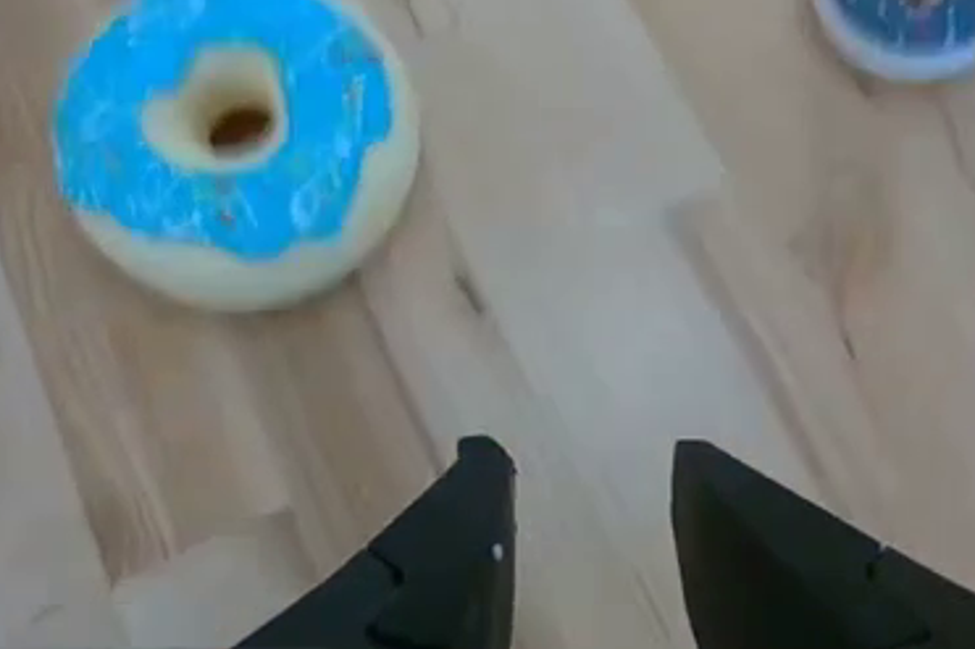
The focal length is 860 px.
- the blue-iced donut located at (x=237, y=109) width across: 7.8cm
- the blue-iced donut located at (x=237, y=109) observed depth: 20.2cm
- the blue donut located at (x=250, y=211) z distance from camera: 18.2cm
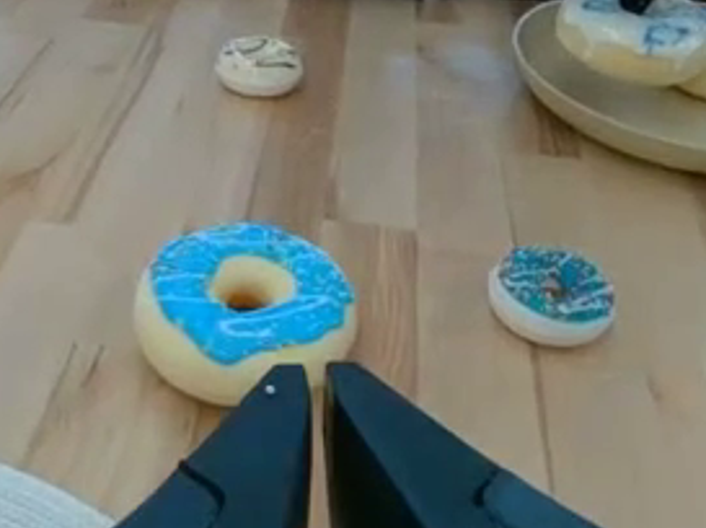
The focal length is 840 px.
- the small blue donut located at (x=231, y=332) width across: 6.8cm
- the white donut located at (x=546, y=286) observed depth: 33.6cm
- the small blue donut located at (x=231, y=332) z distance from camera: 29.1cm
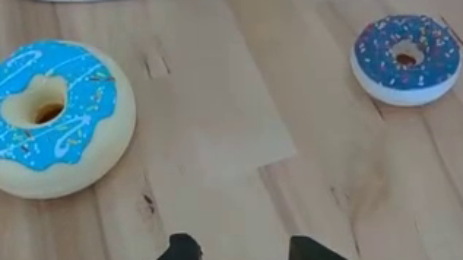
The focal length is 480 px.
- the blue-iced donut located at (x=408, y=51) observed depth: 22.3cm
